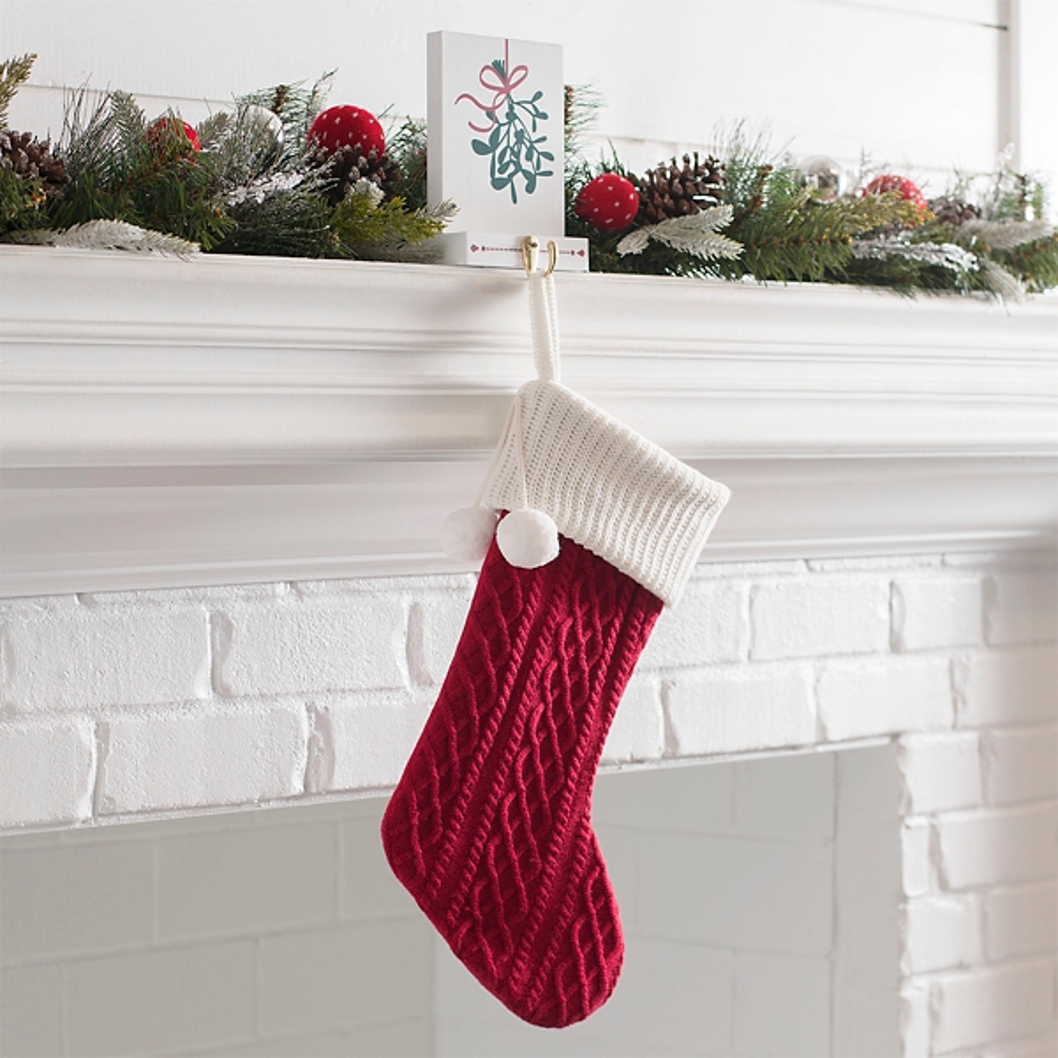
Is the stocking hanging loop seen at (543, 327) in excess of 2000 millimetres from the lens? no
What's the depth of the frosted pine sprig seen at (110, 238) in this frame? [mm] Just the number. 1455
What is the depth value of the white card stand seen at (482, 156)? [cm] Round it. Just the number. 161
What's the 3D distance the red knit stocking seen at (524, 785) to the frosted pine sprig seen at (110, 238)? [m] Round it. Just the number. 0.51
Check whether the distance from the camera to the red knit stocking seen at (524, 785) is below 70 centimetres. no
